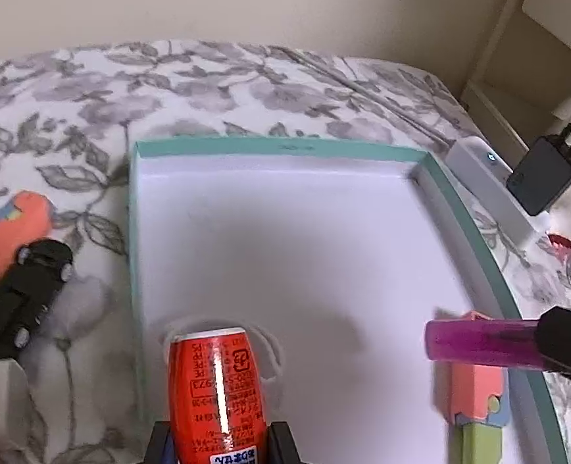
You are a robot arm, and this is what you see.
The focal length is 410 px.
Which is nearest the camera out of point (49, 142) and point (56, 8)?
A) point (56, 8) B) point (49, 142)
Answer: B) point (49, 142)
Tell which is farther away: point (356, 272) or point (539, 295).
A) point (356, 272) B) point (539, 295)
Answer: B) point (539, 295)
How far from the camera would you say point (22, 268) is?
A) 18.4cm B) 36.2cm
Answer: A) 18.4cm
Can you tell how far point (50, 380) is from the camera?
A) 8.7cm B) 2.3cm C) 4.4cm D) 17.0cm
Answer: D) 17.0cm
What's the distance from my viewpoint to point (47, 66)?
A) 37.1cm B) 74.2cm
Answer: A) 37.1cm
Estimate the true distance between point (356, 272) and point (539, 295).
A) 10.5cm B) 31.2cm C) 6.1cm D) 18.1cm
Answer: D) 18.1cm
Distance between point (50, 380) and point (56, 8) please
A) 112.1cm B) 27.0cm C) 69.7cm D) 43.3cm
Answer: D) 43.3cm
